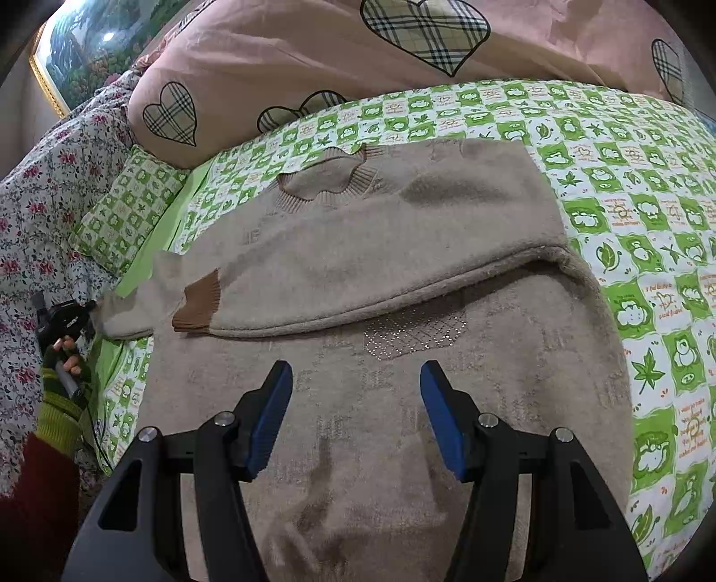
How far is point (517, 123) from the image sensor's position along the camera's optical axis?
24.5cm

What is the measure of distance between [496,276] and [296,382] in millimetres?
169

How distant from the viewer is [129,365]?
0.326m

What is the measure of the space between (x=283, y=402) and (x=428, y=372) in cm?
6.1

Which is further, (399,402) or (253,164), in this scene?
(253,164)

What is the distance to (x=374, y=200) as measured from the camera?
28.5cm

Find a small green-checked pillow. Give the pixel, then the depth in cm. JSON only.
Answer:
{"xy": [130, 206], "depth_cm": 52.2}

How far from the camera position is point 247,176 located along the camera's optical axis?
1.452 feet

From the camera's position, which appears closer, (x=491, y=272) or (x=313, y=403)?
(x=491, y=272)

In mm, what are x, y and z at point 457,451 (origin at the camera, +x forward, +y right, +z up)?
(69, 31, -46)

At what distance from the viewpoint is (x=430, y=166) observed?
268mm

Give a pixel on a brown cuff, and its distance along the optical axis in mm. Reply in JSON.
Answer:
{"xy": [197, 305], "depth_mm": 306}

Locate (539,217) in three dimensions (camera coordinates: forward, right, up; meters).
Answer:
(0.179, 0.148, 0.064)

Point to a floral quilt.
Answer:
(49, 193)

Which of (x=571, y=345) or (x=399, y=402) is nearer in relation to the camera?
(x=571, y=345)

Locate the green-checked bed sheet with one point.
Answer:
[627,224]

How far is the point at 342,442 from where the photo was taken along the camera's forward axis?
168mm

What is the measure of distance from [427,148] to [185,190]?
626 millimetres

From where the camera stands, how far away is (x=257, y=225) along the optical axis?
334 mm

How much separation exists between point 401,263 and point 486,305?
8.3cm

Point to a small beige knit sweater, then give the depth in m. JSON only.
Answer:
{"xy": [381, 251], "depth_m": 0.247}

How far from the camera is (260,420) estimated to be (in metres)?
0.080
